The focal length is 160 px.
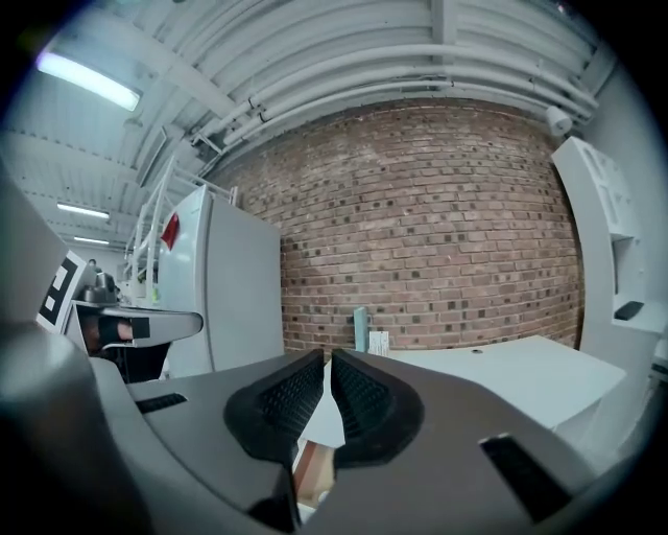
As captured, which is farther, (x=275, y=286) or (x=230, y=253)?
(x=275, y=286)

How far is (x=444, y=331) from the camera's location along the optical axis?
2.240 ft

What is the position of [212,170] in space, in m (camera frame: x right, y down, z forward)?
(-1.386, -1.158, 1.373)

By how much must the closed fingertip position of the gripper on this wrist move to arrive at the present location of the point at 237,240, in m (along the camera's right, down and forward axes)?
(-0.417, -0.188, 0.528)

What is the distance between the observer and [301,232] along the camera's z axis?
97.9 cm

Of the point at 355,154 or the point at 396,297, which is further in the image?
the point at 355,154

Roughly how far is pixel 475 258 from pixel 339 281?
0.75 m

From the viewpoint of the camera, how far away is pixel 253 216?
0.73m

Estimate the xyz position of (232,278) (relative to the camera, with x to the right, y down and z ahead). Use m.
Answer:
(-0.425, 0.031, 0.603)

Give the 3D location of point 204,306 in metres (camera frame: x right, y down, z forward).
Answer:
(-0.459, 0.127, 0.465)

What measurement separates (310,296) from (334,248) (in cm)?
32.0

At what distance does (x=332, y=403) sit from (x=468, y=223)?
40.05 inches

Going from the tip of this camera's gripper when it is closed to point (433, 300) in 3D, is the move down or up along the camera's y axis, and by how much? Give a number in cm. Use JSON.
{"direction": "down", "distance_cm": 9.6}

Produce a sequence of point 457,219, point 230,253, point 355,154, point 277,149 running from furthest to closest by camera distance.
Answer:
1. point 277,149
2. point 355,154
3. point 457,219
4. point 230,253

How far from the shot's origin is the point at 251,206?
1.15 metres

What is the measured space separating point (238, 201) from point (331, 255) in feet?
3.31

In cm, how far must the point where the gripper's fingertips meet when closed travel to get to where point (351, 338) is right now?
80.7

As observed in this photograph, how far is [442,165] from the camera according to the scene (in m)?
0.71

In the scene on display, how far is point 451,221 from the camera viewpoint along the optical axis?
0.70 meters

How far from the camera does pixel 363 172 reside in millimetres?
866

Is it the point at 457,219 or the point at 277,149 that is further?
the point at 277,149

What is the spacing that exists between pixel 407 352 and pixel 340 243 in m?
0.69

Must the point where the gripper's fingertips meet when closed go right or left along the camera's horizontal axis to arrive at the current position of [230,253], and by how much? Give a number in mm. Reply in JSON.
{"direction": "left", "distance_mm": 426}

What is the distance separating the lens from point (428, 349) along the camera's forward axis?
0.70 m

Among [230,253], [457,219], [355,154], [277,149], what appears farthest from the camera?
[277,149]

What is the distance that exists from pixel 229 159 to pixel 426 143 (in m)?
1.86

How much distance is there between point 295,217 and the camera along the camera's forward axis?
1.00 metres
